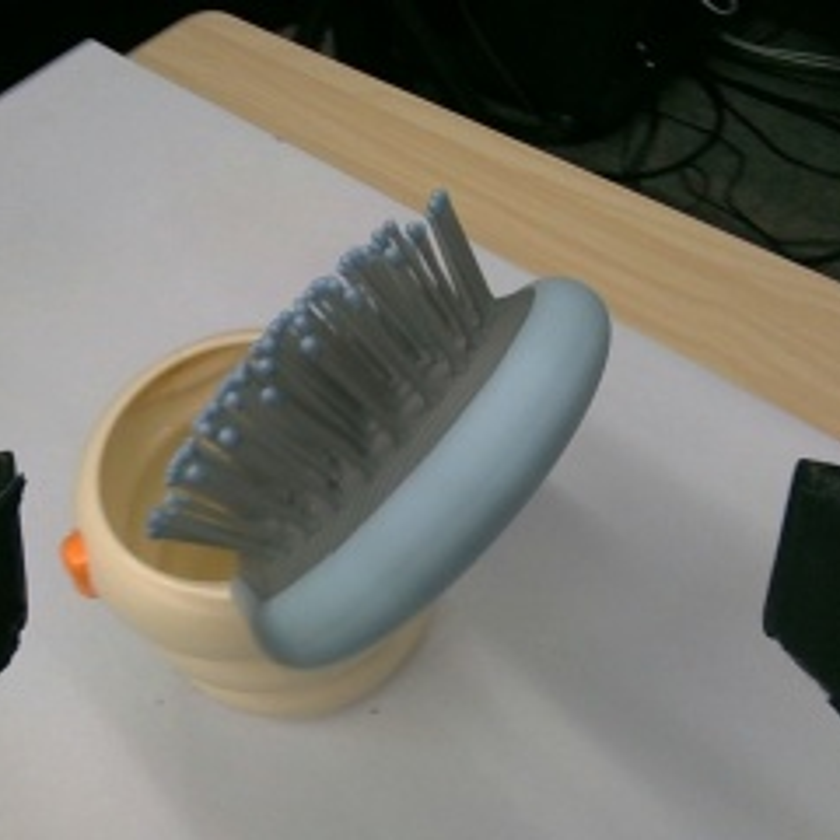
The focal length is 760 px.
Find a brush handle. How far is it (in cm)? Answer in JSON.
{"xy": [463, 491], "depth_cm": 8.4}
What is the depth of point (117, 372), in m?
0.366
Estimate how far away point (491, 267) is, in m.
0.366
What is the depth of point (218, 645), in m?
0.195
